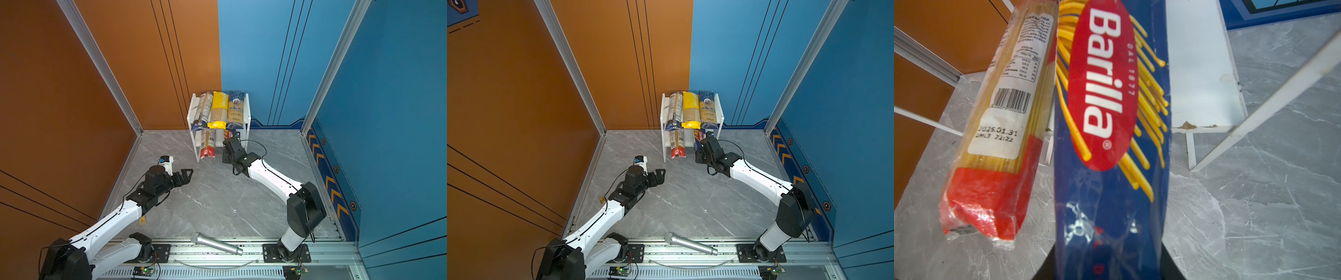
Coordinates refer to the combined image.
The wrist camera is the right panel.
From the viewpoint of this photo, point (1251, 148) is 0.255 m away.
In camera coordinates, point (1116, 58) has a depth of 0.079 m.
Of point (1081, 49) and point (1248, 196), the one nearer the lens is point (1081, 49).
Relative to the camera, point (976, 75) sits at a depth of 0.520 m.
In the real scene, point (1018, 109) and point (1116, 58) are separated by 0.103 m, point to point.
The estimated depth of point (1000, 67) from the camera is 0.156 m.
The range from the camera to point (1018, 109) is 0.137 m.
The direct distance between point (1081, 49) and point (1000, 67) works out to 0.126 m.
